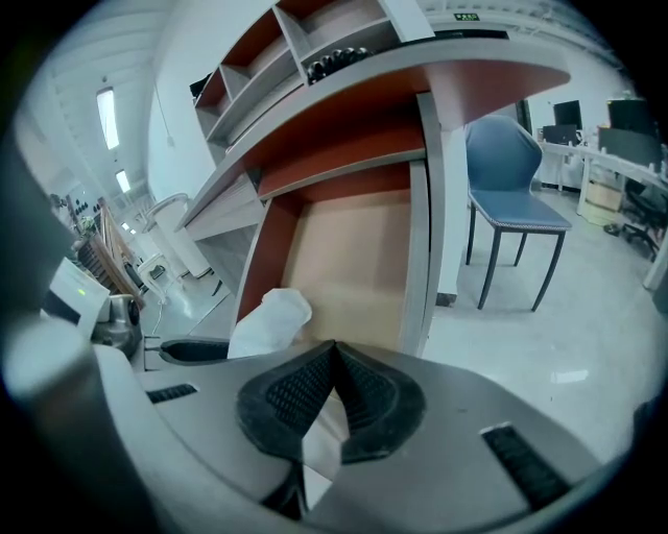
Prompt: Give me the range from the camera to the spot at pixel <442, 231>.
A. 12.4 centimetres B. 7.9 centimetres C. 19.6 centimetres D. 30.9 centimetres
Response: A. 12.4 centimetres

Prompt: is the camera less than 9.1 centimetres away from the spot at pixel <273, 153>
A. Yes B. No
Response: B. No

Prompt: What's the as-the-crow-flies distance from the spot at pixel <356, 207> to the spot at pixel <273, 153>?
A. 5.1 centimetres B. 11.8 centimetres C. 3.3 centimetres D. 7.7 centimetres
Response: B. 11.8 centimetres

